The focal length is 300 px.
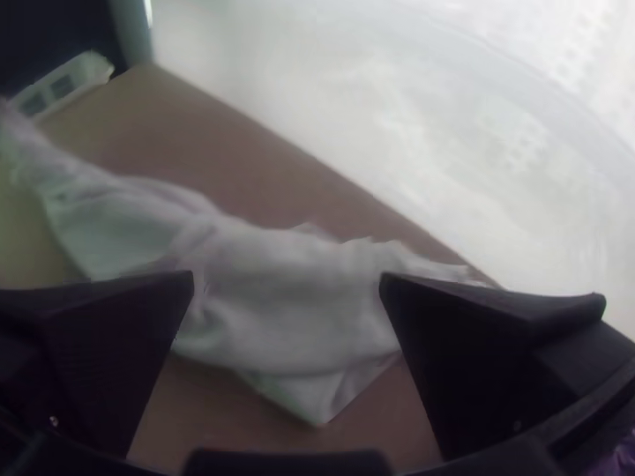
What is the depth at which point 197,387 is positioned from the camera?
0.868 ft

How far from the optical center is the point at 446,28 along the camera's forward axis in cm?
37.4

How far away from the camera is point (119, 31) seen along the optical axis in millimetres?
1051

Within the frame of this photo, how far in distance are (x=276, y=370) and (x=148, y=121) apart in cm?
46.8

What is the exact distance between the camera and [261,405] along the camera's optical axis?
26.4cm

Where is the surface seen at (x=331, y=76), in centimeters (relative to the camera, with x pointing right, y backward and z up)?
(3.4, -56.3, 33.2)

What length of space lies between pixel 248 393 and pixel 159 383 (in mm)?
94

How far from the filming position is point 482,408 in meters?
0.06

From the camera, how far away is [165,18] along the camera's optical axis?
2.408ft

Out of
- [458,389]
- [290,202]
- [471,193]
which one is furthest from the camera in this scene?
[471,193]

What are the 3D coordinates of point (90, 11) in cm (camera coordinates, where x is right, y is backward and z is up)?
(-111.3, -85.2, 109.5)

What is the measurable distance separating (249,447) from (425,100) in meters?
0.57

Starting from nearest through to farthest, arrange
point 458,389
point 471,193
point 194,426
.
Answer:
point 458,389 → point 194,426 → point 471,193

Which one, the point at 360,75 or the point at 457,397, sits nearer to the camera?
the point at 457,397

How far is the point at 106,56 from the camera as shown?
110.9cm

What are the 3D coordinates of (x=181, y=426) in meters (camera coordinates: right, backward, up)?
(-0.129, -0.239, -0.195)

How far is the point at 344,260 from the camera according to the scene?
321 mm

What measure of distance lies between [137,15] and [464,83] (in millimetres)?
1266

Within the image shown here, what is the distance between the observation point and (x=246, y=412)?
258mm

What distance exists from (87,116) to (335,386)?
0.66 meters

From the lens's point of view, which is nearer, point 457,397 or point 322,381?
point 457,397

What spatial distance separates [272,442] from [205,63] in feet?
3.09

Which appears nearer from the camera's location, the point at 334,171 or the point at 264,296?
the point at 264,296
